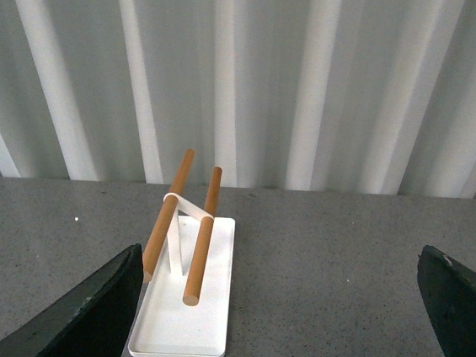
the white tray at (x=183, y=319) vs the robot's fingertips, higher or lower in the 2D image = lower
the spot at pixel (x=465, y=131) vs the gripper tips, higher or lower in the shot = higher
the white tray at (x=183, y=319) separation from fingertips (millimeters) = 350
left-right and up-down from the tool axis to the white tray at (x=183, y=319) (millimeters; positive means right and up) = (-86, -276)
